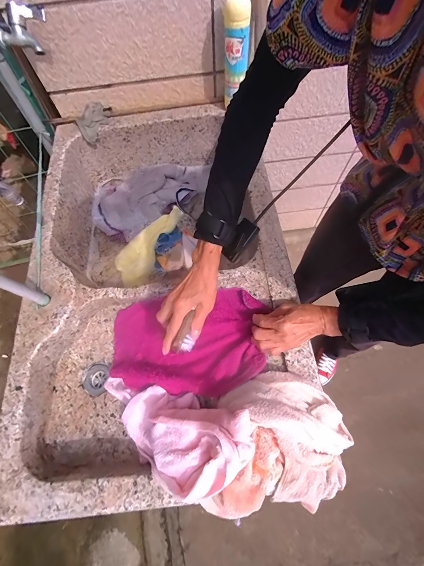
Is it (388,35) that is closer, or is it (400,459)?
(388,35)

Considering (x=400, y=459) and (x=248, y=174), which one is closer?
(x=248, y=174)

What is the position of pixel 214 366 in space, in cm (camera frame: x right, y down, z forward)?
(0.4, 14.9, 44.9)

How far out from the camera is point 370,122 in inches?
9.60

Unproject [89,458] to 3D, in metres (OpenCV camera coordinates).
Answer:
(-0.221, 0.316, 0.454)

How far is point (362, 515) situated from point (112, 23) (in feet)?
5.016

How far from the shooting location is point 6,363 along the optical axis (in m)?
1.303

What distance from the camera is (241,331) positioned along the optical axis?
45.8cm

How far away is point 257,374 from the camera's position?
0.413 metres

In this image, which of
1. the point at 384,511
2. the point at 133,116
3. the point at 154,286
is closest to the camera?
the point at 154,286

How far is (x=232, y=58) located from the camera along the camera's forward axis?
0.564 meters

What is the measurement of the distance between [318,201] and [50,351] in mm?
1136

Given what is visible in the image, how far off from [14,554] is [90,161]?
4.862 feet

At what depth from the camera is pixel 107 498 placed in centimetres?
37.1

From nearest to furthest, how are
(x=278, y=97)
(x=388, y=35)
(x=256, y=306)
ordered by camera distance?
(x=388, y=35) → (x=278, y=97) → (x=256, y=306)

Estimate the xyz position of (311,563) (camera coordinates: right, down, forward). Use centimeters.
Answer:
(31.8, 89.6, 80.5)

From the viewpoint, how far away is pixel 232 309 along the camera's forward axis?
1.586 feet

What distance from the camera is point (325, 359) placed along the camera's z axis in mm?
1006

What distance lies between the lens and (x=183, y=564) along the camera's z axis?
843 millimetres

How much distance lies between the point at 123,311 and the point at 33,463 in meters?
0.290

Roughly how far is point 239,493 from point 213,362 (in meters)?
0.183

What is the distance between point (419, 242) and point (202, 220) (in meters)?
0.315

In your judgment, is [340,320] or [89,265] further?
[89,265]
